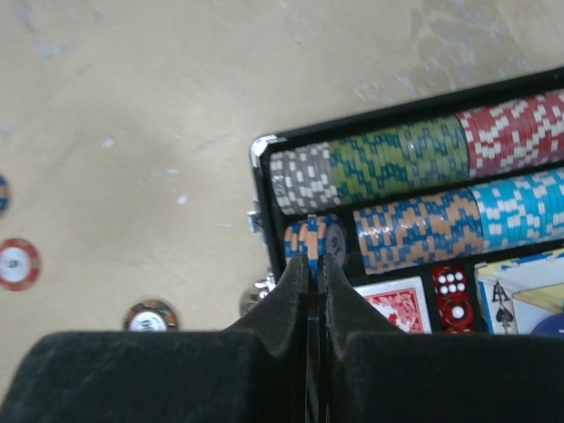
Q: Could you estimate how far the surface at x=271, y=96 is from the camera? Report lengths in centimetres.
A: 27.7 cm
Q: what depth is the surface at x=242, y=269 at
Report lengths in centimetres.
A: 27.9 cm
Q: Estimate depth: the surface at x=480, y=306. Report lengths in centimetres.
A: 22.4 cm
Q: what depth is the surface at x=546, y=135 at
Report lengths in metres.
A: 0.198 m
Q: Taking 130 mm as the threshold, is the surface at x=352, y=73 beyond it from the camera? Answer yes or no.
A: yes
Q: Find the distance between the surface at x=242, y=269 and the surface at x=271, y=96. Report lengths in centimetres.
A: 12.2 cm
